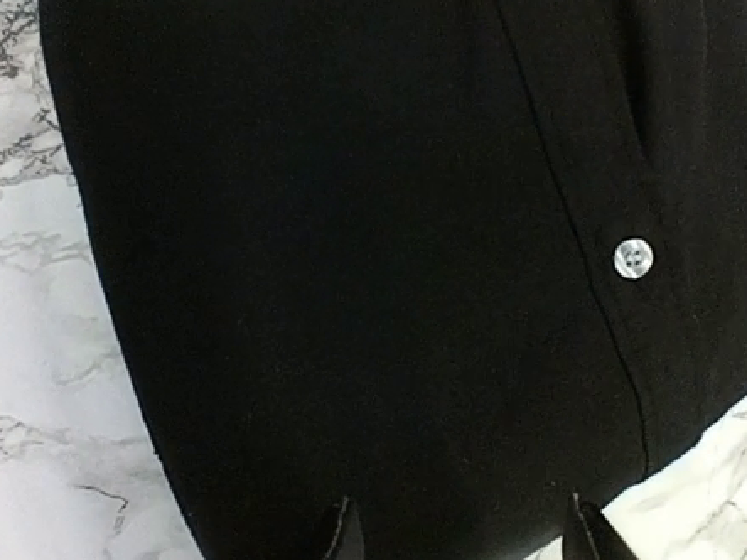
1. Measure how far the cloth @ (385, 76) is from the gripper's fingertips. In millimeters, please. Digits only.
110
2. Fingertips to the white button, what's the distance in millimeters? Digits only.
95
